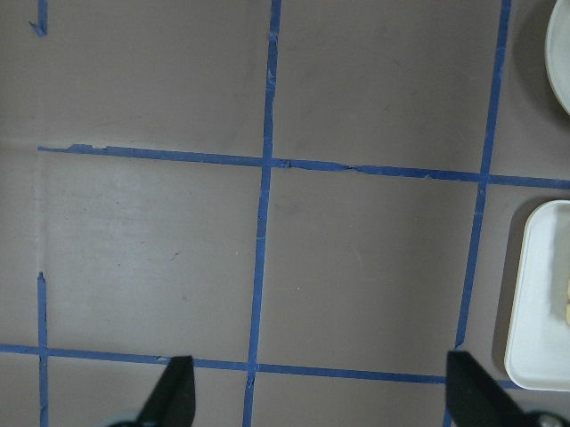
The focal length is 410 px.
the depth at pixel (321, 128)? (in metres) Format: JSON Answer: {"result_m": 0.445}
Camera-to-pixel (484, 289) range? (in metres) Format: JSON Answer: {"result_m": 0.471}
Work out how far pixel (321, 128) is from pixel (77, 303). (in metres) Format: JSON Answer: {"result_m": 0.342}
